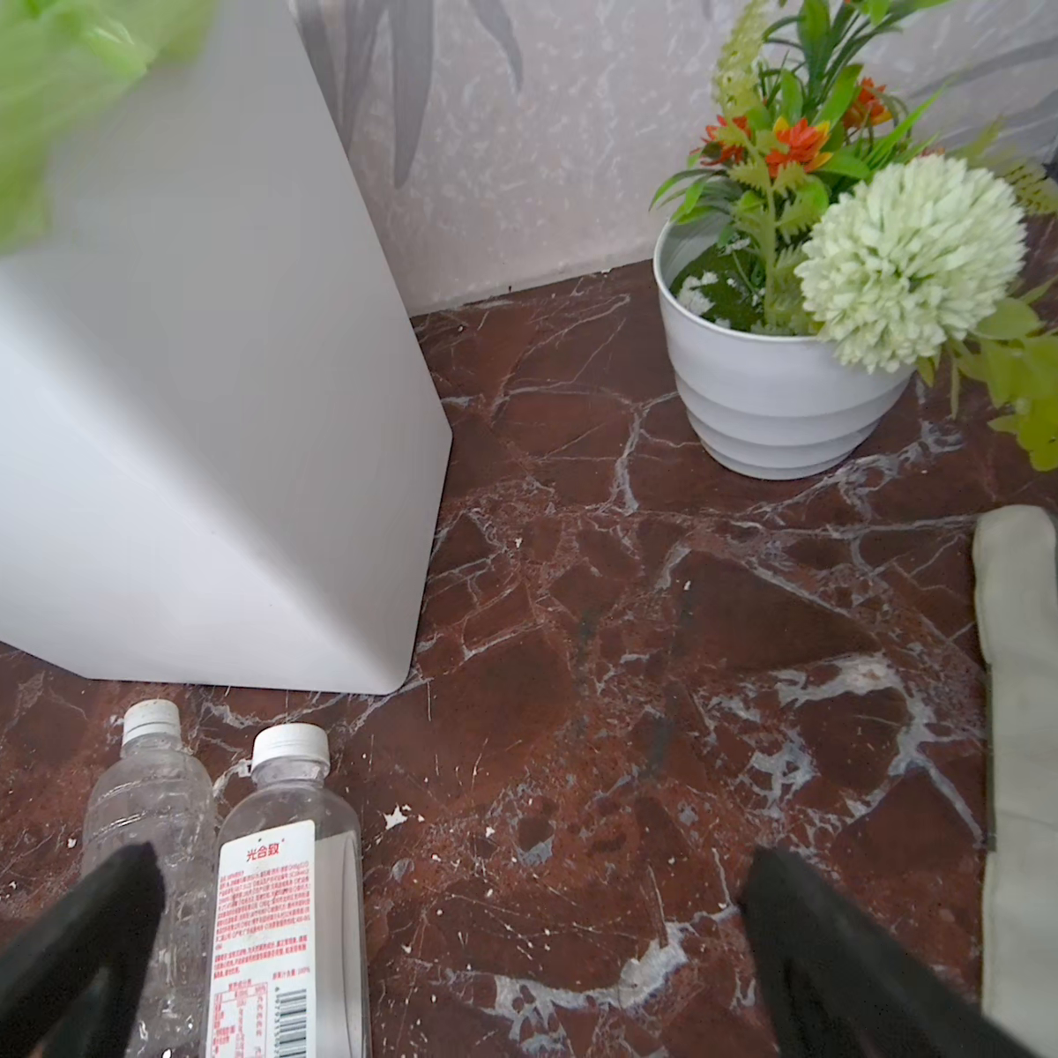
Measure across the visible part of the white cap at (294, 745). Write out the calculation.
Actual size ~ 3.8 cm
Endpoints: (254, 744), (327, 746)
Size in pixels = sqrt((327 - 254)**2 + (746 - 744)**2) = 73 px
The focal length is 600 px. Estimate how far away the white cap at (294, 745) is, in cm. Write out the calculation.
Depth = focal length * actual size / size in pixels = 600 * 3.8 / 73 = 31.2 cm
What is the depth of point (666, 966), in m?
0.24
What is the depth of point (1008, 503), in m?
0.29
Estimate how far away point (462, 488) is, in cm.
41.5
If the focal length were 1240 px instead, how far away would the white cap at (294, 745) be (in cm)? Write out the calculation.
Depth = focal length * actual size / size in pixels = 1240 * 3.8 / 73 = 64.5 cm
